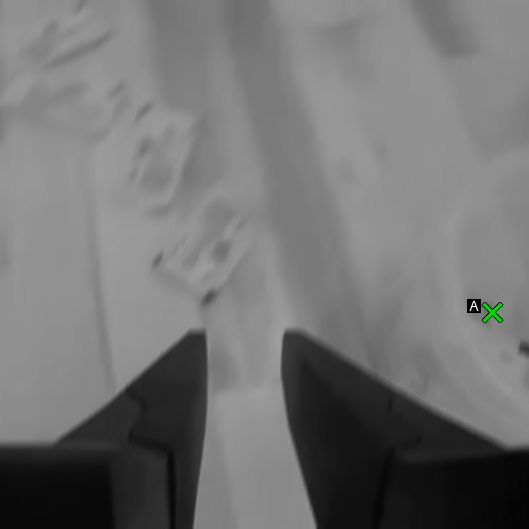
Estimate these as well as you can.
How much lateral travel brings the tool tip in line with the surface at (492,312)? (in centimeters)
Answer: right by 12.8
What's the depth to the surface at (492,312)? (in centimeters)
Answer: 22.4
